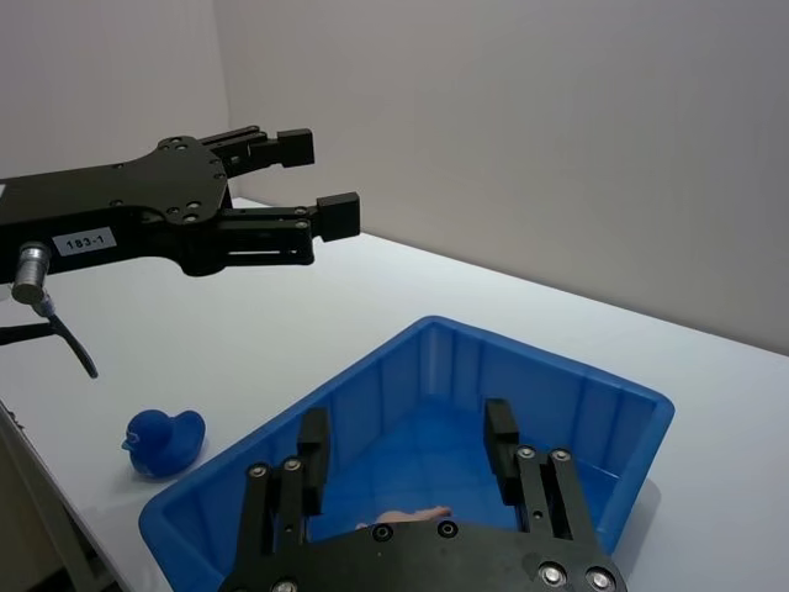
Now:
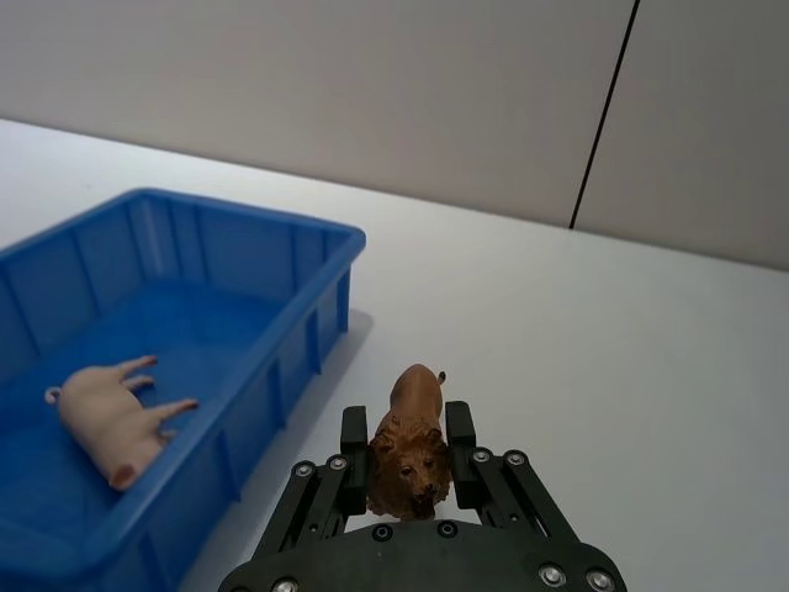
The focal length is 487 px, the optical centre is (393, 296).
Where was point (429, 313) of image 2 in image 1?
[730, 495]
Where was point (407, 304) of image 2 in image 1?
[698, 475]
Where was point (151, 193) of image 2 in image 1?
[440, 321]
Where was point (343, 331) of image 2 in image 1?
[625, 500]
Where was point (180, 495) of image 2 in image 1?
out of view
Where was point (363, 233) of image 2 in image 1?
[671, 405]
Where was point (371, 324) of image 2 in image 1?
[659, 499]
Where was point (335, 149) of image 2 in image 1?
[595, 266]
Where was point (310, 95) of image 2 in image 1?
[576, 212]
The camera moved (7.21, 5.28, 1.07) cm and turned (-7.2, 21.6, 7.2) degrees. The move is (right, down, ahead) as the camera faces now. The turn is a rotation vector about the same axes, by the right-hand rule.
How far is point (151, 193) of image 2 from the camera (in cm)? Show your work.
Match in image 1: (440, 321)
Lens distortion: small
With the camera's turn undone = (440, 321) rotated by (7.2, -21.6, -7.2) degrees = (252, 265)
Parallax in x = 252 - 151 = 101 px
Pixels from centre = 252 - 393 = -141 px
Depth = (focal length * move right - pixels from centre * move ahead) / parallax = (487 * 7.21 - (-141) * 1.07) / 101 = (3511.27 - (-150.87)) / 101 = 3662.14 / 101 = 36.3 cm
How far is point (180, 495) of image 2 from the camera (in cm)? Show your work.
Match in image 1: out of view, so can't triangulate
Depth by eye ≈ 18.3 cm
